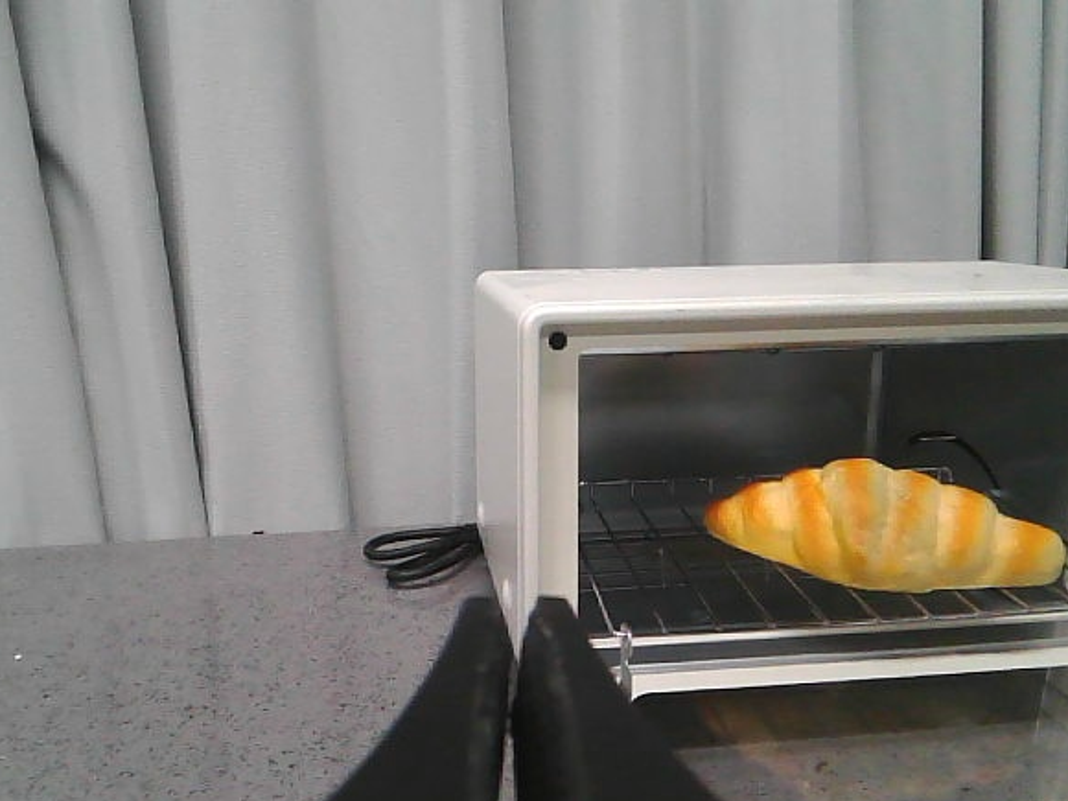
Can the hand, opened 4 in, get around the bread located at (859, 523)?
yes
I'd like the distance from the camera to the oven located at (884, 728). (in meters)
It's 0.437 m away.
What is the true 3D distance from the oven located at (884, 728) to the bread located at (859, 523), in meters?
About 0.113 m apart.
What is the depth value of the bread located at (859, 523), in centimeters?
Estimated at 39.7 cm.
